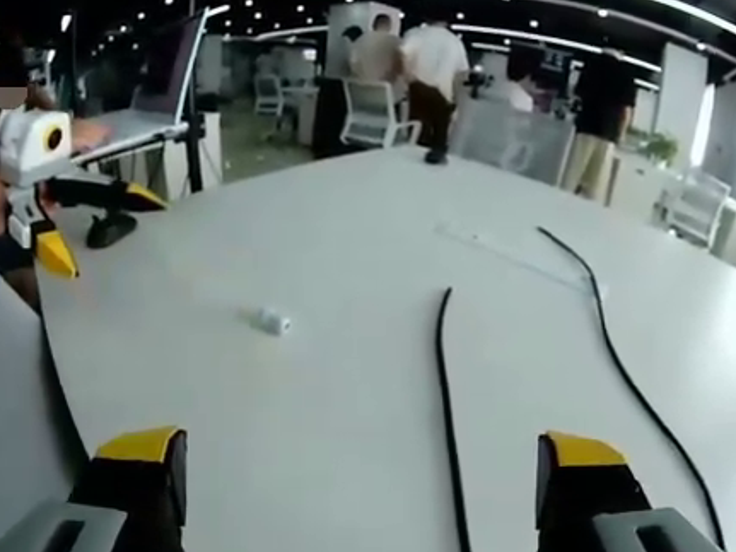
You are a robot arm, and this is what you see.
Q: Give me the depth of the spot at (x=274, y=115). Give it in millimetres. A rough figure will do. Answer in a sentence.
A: Looking through the camera, the spot at (x=274, y=115) is about 4368 millimeters away.
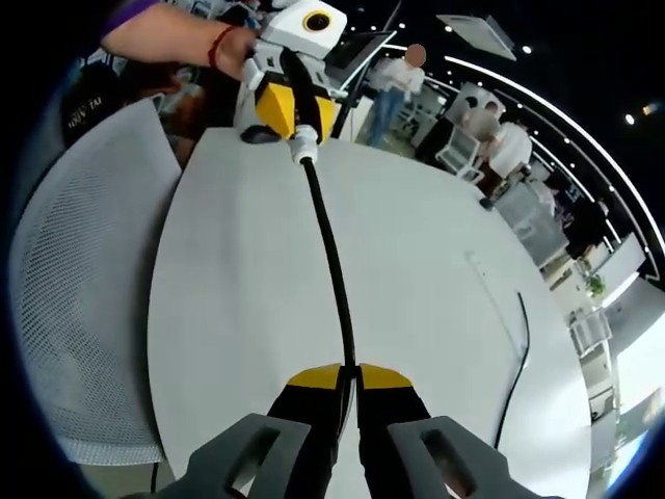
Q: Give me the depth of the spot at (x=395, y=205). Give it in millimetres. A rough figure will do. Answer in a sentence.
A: Looking through the camera, the spot at (x=395, y=205) is about 459 millimeters away.
